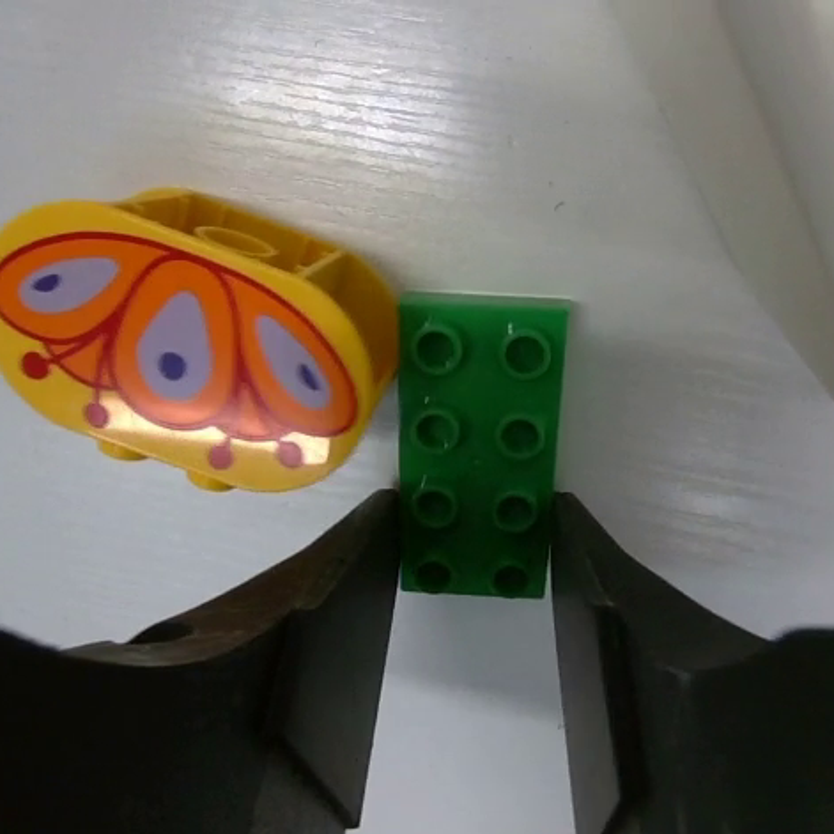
I'm wondering whether the flat green brick at (482, 408) is less wide than 5 centimetres. Write 1 for yes and 0 for no. -> 1
Can you measure the flat green brick at (482, 408) to the yellow oval brick at (169, 346) in centimeters? Roughly is fine. -> 6 centimetres
The flat green brick at (482, 408) — real length in centimeters? Roughly is fine. -> 6 centimetres
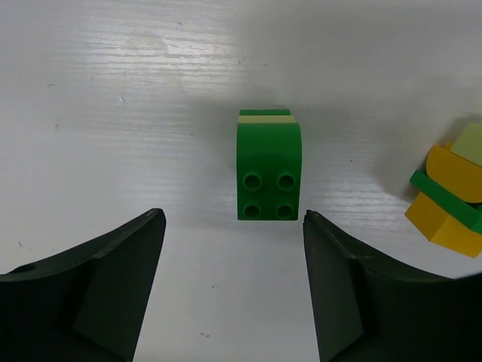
I'm wondering whether the dark green lego at (269, 170) is less wide than 5 centimetres. Write 1 for yes and 0 for no. -> 1
The dark green lego at (269, 170) — real length in centimeters? Roughly is fine. -> 5 centimetres
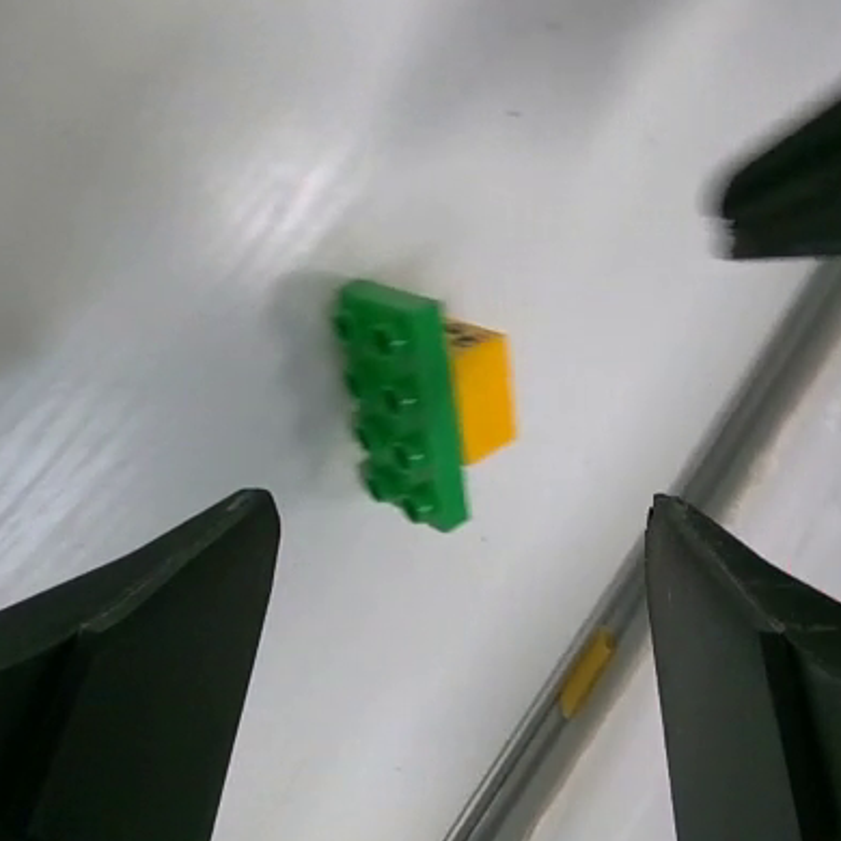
The green brick at (400, 432) — real length in centimeters? Roughly is fine. -> 6 centimetres
